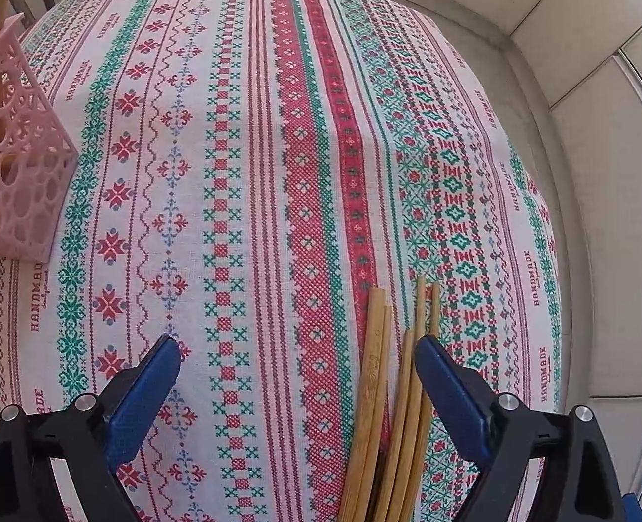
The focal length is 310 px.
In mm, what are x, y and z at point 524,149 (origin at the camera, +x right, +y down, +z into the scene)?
(546, -289, 645)

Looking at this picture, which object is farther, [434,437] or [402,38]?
[402,38]

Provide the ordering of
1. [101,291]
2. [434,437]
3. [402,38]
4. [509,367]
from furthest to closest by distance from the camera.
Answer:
[402,38]
[509,367]
[434,437]
[101,291]

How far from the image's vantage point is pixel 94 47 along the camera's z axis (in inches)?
5.45

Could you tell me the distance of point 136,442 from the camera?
6.7 centimetres

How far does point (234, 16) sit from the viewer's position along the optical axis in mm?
172

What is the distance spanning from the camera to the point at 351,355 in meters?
0.14

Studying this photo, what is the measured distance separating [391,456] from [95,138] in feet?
0.78

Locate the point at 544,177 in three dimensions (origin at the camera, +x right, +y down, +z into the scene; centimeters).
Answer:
(60.9, -22.0, 64.3)

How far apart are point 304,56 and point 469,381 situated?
20.4cm

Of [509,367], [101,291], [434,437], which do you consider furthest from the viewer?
[509,367]

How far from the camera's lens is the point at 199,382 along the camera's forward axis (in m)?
0.12

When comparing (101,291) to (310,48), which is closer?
(101,291)

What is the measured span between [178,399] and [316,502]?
8.6cm

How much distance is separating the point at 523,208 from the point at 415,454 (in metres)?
0.19

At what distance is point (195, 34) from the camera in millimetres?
159

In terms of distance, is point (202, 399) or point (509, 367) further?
point (509, 367)

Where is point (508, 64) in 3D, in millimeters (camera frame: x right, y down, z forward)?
(698, -699, 784)

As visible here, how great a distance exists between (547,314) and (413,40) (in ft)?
0.85

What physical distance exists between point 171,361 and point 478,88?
0.30 metres

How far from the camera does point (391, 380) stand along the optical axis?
0.14 metres

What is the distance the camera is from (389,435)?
5.39 inches

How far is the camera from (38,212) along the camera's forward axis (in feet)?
0.33
